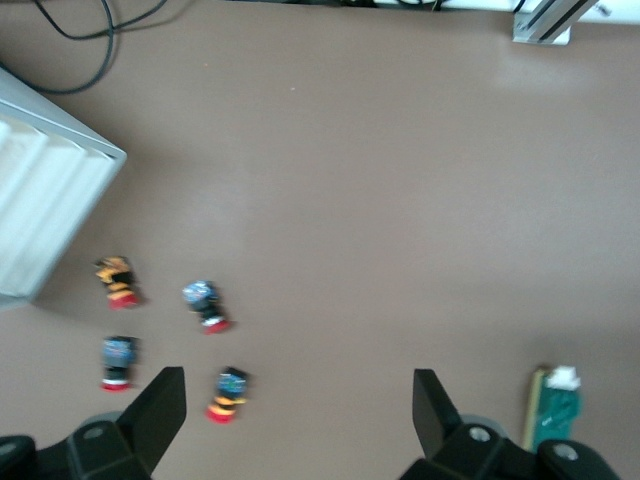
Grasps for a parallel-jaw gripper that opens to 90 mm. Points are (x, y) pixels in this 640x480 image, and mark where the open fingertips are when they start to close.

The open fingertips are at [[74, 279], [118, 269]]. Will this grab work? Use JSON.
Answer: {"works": false, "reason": "finger_hits_object"}

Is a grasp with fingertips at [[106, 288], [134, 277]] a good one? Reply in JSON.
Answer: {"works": true}

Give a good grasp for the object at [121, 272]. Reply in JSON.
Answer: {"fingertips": [[108, 256], [134, 309]]}

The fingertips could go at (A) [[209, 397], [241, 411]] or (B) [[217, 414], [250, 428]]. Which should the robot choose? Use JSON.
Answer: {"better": "A", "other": "finger_hits_object"}

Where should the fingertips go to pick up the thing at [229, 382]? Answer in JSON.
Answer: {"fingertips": [[214, 388], [247, 401]]}

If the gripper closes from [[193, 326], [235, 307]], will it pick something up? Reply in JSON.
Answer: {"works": true}

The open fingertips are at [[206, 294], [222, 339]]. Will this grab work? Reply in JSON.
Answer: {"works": false, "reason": "finger_hits_object"}

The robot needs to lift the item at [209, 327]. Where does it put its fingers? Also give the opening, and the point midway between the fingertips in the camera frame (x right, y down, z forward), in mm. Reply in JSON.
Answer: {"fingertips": [[188, 311], [225, 297]], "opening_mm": 61, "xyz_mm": [-177, 91, 590]}

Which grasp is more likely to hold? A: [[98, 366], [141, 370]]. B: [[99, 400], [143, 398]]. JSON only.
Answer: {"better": "A", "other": "misses"}

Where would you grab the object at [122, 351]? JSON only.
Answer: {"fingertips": [[102, 361], [137, 364]]}

